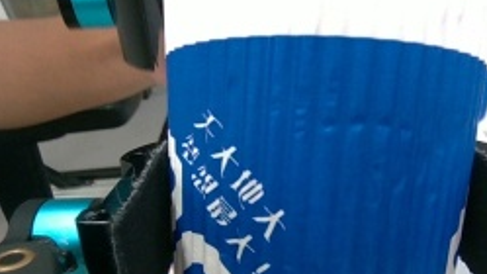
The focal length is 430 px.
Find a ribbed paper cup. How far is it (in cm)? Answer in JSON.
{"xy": [327, 51], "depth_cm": 6.5}
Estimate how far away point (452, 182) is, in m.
0.079
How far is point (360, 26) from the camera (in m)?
0.064
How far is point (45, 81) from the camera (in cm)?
34.1
